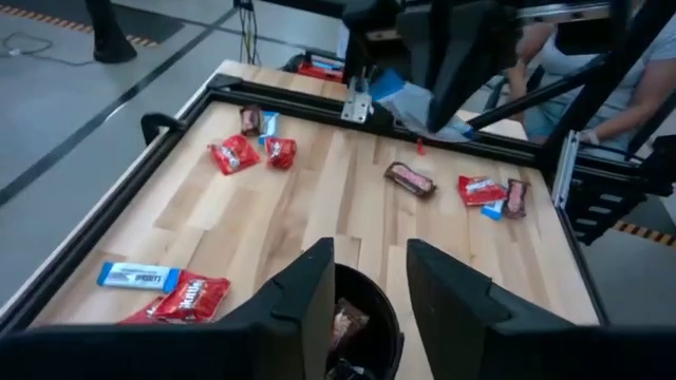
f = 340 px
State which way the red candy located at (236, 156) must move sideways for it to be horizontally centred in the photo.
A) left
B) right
B)
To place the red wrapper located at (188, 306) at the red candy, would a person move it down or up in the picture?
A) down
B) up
B)
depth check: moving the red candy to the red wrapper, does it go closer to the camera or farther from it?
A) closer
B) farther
A)
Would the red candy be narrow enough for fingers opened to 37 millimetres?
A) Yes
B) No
B)
